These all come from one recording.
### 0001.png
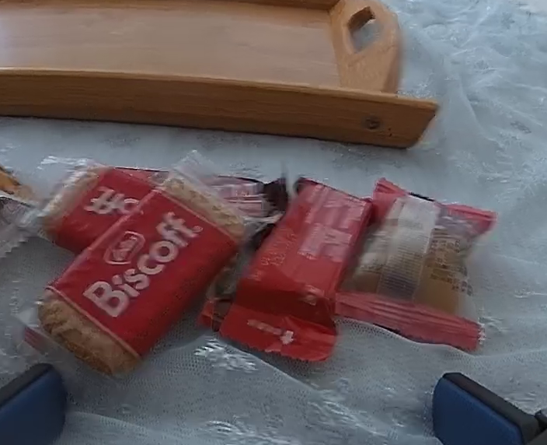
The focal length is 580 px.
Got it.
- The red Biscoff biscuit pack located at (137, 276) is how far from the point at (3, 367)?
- Just about 4.6 centimetres.
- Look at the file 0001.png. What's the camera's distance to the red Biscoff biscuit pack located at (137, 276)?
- I'd estimate 15.7 centimetres.
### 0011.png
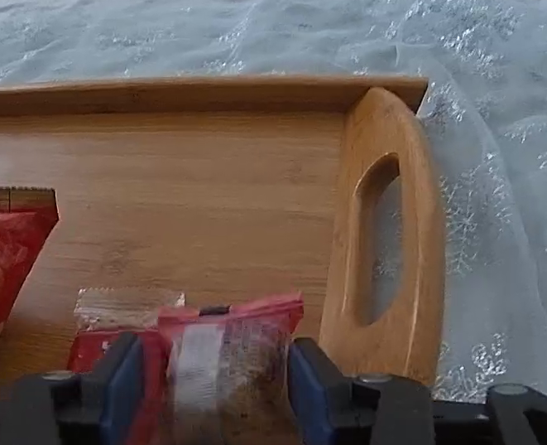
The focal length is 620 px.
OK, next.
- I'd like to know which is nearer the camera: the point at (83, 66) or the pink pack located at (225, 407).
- That's the pink pack located at (225, 407).
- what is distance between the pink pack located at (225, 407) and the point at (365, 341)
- Looks like 4.7 centimetres.
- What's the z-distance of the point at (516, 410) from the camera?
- Maybe 8.4 centimetres.
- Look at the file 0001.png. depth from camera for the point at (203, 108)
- That's 27.0 centimetres.
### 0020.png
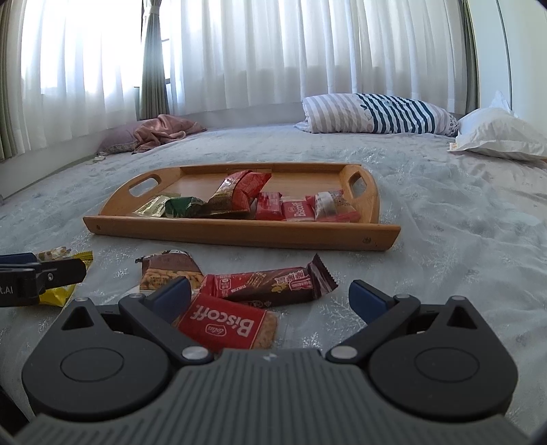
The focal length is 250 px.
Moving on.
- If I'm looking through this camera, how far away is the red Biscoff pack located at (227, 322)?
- 13.5 centimetres.
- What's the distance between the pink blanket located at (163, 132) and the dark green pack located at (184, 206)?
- I'd say 105.4 centimetres.
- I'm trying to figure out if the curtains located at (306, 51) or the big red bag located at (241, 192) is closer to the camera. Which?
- The big red bag is closer.
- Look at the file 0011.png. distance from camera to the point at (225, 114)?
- Maybe 31.7 centimetres.
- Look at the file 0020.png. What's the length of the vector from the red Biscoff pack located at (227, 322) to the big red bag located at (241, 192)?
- Looks like 16.8 centimetres.
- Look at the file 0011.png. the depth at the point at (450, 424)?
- The depth is 8.8 centimetres.
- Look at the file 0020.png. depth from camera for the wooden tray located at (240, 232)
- Estimated at 23.7 centimetres.
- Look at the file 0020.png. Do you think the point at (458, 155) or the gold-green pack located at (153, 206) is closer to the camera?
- That's the gold-green pack located at (153, 206).
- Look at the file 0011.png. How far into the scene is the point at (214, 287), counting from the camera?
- About 21.9 centimetres.
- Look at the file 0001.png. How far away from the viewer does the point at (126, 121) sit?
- The depth is 27.8 centimetres.
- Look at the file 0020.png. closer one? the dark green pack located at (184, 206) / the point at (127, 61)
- The closer one is the dark green pack located at (184, 206).
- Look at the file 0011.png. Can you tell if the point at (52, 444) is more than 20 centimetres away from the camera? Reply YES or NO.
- NO.
